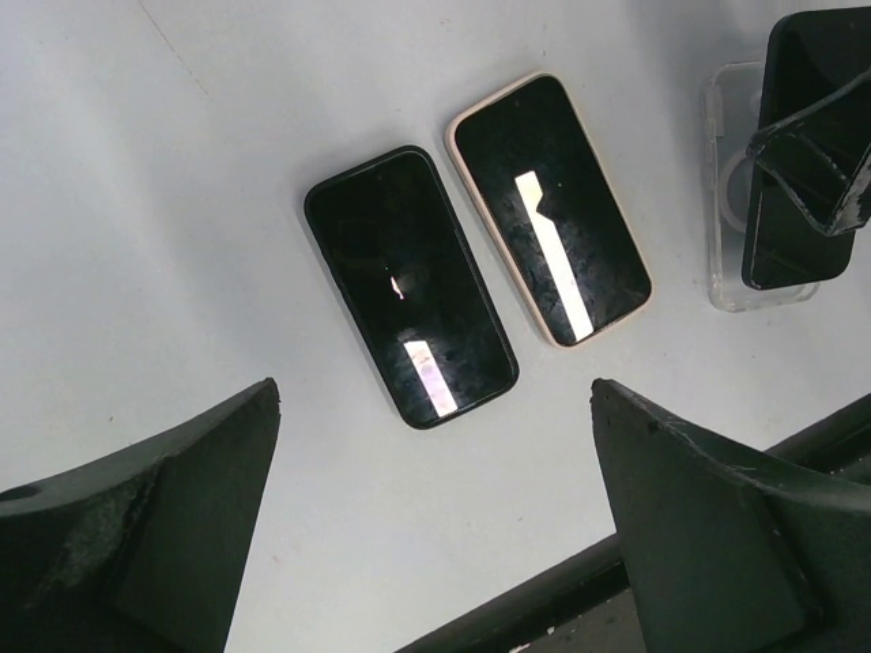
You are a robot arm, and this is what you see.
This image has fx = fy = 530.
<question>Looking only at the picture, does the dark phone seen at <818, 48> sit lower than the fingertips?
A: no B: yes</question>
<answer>A: no</answer>
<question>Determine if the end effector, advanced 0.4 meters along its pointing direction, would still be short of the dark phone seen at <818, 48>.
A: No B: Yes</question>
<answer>A: No</answer>
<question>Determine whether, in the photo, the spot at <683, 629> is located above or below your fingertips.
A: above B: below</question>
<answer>B: below</answer>
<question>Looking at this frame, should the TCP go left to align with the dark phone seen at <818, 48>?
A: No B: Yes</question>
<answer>A: No</answer>
